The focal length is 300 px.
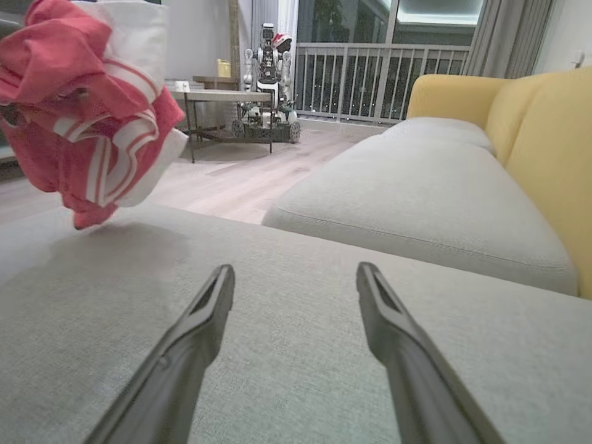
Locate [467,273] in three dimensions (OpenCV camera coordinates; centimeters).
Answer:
(18.4, 5.5, 33.1)

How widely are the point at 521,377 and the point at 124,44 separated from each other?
42.3 centimetres

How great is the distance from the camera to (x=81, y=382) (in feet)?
0.620

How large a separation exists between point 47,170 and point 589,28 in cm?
247.7

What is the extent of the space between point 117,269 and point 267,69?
2822 mm

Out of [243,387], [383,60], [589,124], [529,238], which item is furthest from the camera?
[383,60]

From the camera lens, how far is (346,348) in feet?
0.729

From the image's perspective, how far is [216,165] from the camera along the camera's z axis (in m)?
2.162

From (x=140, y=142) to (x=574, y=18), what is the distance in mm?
2771

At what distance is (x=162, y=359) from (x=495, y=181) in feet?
3.002

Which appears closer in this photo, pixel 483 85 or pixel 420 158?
pixel 420 158

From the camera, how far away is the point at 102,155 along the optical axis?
1.011 feet

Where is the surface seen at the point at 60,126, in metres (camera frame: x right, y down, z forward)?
(-0.208, -0.085, 0.263)

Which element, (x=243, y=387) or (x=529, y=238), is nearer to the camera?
(x=243, y=387)

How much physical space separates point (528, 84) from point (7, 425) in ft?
5.988

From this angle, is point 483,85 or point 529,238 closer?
point 529,238

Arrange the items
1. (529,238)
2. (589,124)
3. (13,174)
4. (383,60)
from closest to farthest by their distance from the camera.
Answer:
(529,238), (589,124), (13,174), (383,60)

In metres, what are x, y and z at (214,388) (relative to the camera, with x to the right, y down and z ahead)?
(-0.050, 0.103, 0.189)

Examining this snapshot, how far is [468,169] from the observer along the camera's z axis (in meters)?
0.863

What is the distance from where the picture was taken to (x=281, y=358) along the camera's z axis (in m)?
0.211

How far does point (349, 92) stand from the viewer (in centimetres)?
375.1

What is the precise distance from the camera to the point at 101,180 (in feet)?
1.038

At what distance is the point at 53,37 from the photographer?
9.21 inches
